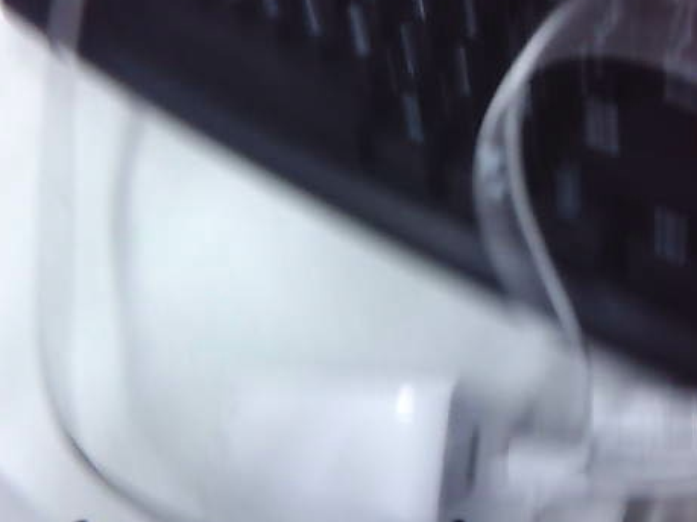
- quick check: the surface at (x=463, y=82) or the surface at (x=646, y=408) closer to cam? Reply in plain English.
- Looks like the surface at (x=646, y=408).
- Work out how far the surface at (x=690, y=125) is from the camera's viewpoint. I need it in centimeters. Reply in plain English.
- Somewhere near 16.9 cm.
- Compute the norm of the vector from the surface at (x=280, y=378) to the surface at (x=55, y=190). I need it in centimeters. Reply in plain English.
- The distance is about 12.5 cm.
- 30 cm — is the surface at (x=488, y=41) closer than that to the camera?
- yep
